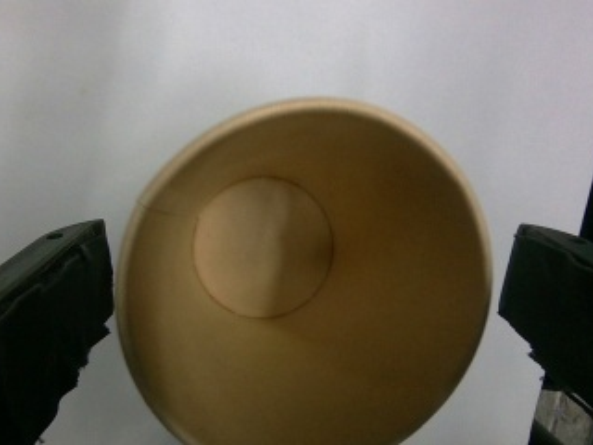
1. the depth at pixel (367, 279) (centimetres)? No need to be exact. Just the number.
13
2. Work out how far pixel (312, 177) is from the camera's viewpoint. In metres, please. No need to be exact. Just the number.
0.14
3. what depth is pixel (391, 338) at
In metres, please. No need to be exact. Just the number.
0.10
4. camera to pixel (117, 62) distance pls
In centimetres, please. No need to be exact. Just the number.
14
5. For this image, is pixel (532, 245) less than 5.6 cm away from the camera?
No.
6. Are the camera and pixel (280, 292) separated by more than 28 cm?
No.
